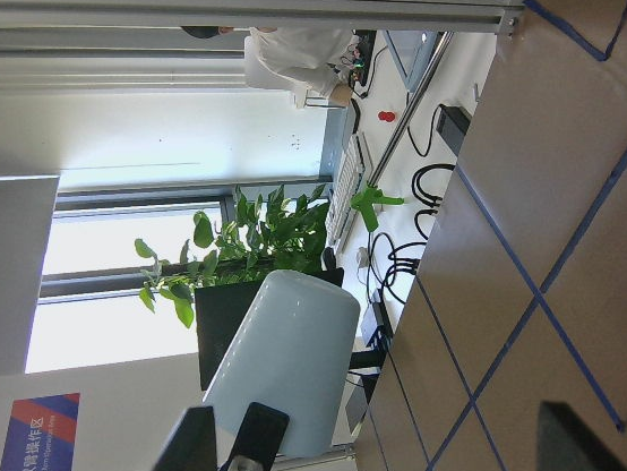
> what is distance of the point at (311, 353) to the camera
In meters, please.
0.28 meters
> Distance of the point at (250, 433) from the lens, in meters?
0.27 meters
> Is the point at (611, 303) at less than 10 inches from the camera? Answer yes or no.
No
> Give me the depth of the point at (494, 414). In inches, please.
28 inches
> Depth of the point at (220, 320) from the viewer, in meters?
1.13 meters
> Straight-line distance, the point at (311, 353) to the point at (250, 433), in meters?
0.05 meters
